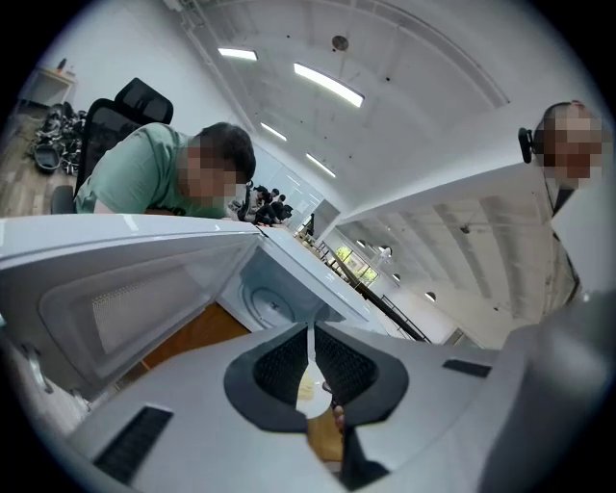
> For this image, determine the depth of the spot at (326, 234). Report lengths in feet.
About 18.1 ft
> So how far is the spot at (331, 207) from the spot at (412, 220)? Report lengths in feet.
About 9.6 ft
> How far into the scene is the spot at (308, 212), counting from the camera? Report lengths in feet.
About 17.6 ft
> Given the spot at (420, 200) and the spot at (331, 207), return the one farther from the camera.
The spot at (331, 207)
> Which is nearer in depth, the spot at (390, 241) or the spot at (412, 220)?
The spot at (412, 220)
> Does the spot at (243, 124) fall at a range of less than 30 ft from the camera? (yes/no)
Yes
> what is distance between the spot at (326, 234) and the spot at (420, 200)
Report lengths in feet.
About 13.8 ft
